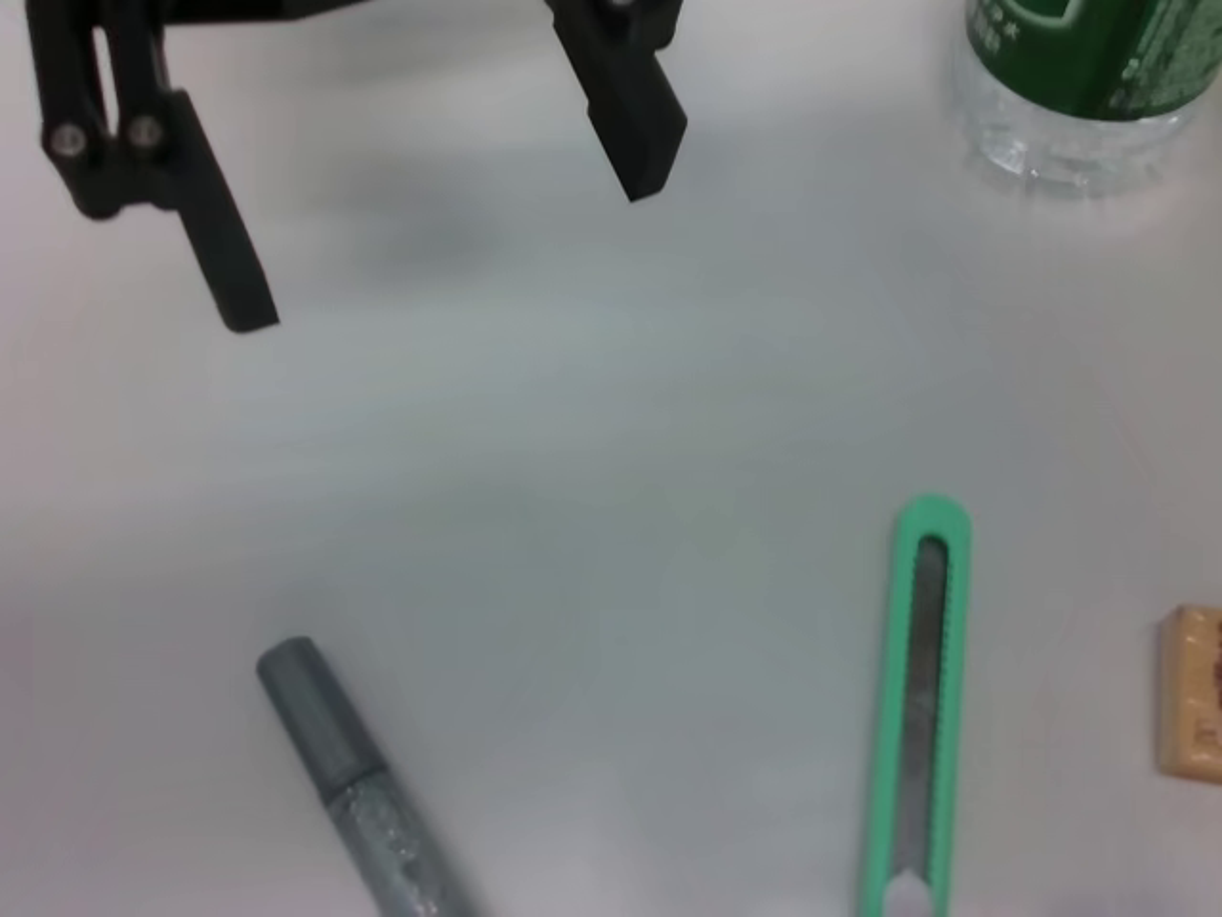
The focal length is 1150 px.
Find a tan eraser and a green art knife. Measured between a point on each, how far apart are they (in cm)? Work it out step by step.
Tan eraser: at (1194, 692), depth ≈ 21.9 cm
Green art knife: at (913, 707), depth ≈ 22.6 cm
Gap across the image ≈ 5.1 cm
Depth gap = 22.6 - 21.9 = 0.7 cm
Total distance = √(gap across the image² + depth gap²) = √(5.1² + 0.7²) = 5.1 cm
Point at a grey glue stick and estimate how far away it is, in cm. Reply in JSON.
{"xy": [363, 803], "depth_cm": 21.7}
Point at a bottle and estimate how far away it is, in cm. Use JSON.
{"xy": [1089, 77], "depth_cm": 24.5}
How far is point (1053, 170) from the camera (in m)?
0.276
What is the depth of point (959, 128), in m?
0.292
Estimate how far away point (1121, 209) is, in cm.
28.0
